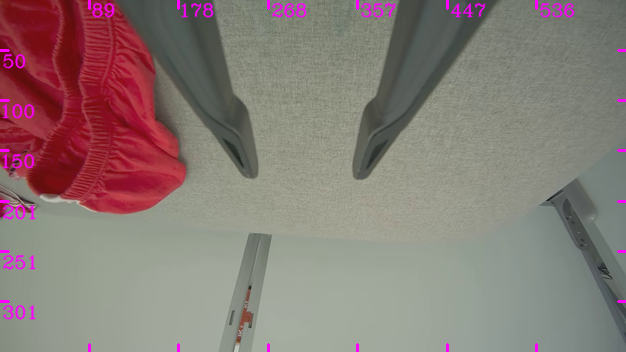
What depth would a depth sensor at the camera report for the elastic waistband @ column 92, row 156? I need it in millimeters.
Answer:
183 mm
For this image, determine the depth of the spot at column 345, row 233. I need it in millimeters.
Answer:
410 mm
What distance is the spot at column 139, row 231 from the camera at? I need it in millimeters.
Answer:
764 mm
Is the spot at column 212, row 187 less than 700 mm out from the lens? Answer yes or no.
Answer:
yes
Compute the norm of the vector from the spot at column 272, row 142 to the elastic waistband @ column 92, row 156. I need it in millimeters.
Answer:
146 mm
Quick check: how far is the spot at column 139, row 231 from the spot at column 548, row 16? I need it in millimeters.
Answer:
987 mm
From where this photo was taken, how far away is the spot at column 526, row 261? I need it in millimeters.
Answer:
682 mm
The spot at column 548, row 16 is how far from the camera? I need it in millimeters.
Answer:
141 mm
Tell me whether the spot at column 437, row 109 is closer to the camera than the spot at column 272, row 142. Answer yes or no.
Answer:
yes
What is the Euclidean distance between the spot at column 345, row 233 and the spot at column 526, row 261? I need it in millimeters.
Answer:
657 mm
